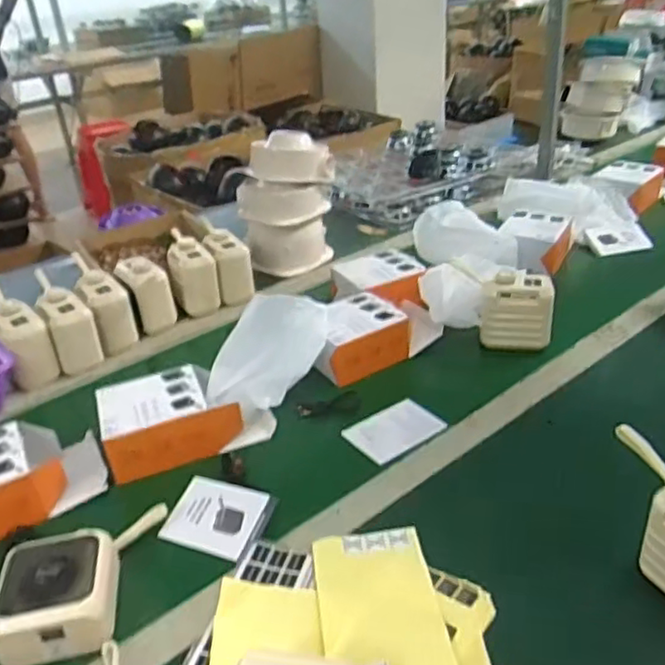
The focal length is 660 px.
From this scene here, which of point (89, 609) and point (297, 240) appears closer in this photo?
point (89, 609)

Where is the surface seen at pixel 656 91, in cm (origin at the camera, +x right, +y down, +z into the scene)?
(84.4, -62.8, 171.9)

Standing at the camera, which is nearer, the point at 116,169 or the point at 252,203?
the point at 252,203

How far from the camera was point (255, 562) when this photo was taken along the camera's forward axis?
581 mm

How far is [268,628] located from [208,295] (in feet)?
1.880

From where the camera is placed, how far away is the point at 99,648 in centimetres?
51.5

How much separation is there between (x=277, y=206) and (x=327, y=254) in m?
0.138

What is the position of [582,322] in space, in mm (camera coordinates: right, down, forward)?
(412, -17, 1088)

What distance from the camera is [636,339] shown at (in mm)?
864

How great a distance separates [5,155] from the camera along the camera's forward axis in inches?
93.10

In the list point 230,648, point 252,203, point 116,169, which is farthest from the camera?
point 116,169

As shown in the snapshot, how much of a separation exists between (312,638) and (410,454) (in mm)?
246

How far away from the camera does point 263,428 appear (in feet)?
2.472

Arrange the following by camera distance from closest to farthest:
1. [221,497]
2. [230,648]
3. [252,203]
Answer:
[230,648] → [221,497] → [252,203]

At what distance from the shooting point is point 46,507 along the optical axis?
0.671 m

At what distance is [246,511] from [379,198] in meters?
0.820

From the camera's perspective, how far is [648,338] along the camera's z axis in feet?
2.844

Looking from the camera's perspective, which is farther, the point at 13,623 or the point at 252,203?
the point at 252,203

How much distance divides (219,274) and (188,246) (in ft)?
0.205

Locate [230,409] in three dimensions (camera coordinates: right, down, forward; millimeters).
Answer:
(-112, 84, 724)

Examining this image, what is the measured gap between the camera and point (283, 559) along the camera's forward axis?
1.913ft

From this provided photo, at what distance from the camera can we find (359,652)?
1.634 ft

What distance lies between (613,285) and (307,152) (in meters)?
0.543
